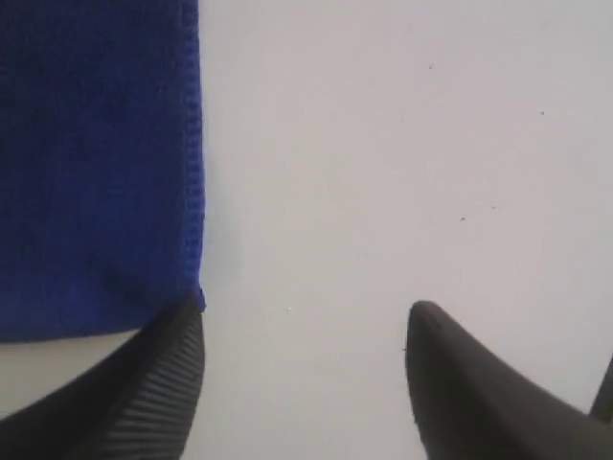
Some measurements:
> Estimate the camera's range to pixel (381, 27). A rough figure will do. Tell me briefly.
That's 18 cm.
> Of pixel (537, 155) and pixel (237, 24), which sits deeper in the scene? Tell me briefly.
pixel (537, 155)
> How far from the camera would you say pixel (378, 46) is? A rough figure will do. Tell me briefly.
Estimated at 18 cm.
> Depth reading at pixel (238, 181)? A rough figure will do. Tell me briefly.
It's roughly 19 cm from the lens.
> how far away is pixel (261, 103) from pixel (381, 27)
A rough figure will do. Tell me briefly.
6 cm
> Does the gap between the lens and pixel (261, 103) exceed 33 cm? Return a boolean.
False
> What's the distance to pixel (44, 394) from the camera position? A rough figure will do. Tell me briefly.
19 cm or so.
